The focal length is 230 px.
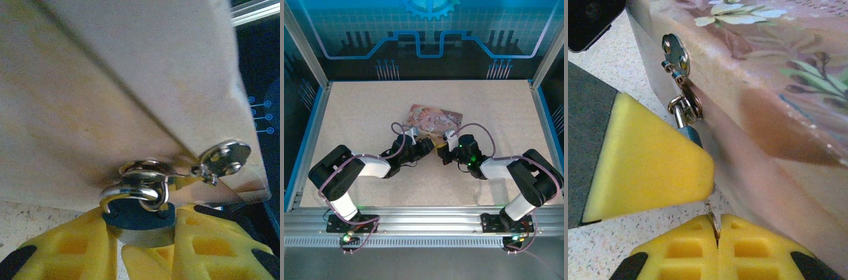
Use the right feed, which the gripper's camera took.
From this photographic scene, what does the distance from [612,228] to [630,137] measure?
0.162m

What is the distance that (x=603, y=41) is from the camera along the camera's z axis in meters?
0.434

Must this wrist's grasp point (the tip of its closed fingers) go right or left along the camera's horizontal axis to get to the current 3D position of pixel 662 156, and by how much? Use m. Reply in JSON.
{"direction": "left", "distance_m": 0.018}

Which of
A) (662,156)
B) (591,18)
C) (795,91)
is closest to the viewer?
(795,91)

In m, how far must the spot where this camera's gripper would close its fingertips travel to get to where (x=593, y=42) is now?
0.116

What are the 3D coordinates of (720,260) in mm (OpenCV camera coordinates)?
(3, 32, 60)

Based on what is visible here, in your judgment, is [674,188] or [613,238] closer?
[674,188]

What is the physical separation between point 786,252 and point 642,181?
0.146 ft

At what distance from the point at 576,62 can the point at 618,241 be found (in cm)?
36.5

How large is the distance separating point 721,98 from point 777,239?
4.7cm

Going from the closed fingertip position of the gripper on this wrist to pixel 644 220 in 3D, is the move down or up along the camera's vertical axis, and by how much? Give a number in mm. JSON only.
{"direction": "down", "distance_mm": 30}

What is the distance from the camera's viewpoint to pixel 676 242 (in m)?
0.072

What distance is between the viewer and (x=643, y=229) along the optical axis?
0.182m

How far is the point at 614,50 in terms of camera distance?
395mm

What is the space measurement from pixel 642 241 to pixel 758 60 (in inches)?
6.58

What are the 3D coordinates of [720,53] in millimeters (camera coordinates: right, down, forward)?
(3, -24, 62)

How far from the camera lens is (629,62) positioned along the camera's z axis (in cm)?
35.1

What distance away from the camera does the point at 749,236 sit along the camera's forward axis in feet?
0.236

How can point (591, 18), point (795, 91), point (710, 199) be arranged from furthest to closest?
point (710, 199)
point (591, 18)
point (795, 91)

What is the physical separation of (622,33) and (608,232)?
365 millimetres

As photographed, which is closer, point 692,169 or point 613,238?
point 692,169

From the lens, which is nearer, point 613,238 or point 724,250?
point 724,250

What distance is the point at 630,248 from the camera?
0.176m

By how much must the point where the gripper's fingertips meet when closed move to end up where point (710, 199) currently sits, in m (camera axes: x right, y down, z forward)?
(-0.002, 0.011, 0.084)

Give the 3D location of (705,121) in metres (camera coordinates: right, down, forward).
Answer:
(-0.001, -0.008, 0.100)

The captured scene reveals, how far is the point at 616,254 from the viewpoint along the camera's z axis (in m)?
0.177

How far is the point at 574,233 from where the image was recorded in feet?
0.666
